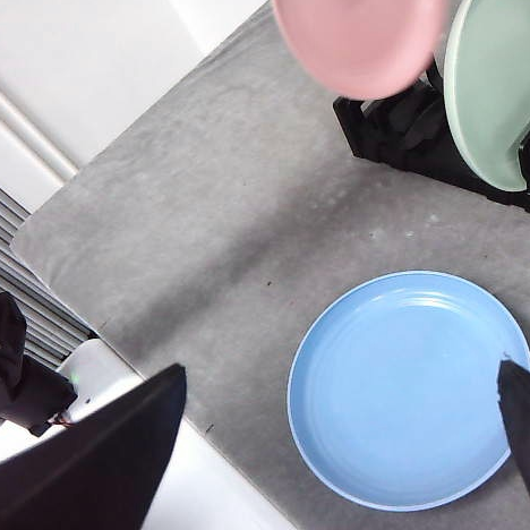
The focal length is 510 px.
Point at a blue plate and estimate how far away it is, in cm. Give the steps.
Pixel: (396, 425)
Endpoints: (374, 508), (437, 273)
Apparent size = √((437 - 374)² + (508 - 273)²) = 243 px
Physical size ≈ 19.9 cm
Depth = focal length × physical size / apparent size = 510 × 19.9 / 243 = 41.8 cm
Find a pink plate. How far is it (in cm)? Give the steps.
Pixel: (364, 40)
Endpoints: (288, 43), (436, 43)
Apparent size = 436 - 288 = 148 px
Physical size ≈ 11.6 cm
Depth = focal length × physical size / apparent size = 510 × 11.6 / 148 = 40.0 cm
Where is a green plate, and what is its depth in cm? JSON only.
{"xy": [520, 37], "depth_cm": 45.6}
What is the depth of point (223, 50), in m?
0.932
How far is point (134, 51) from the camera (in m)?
1.518
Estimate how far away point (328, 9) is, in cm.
38.8
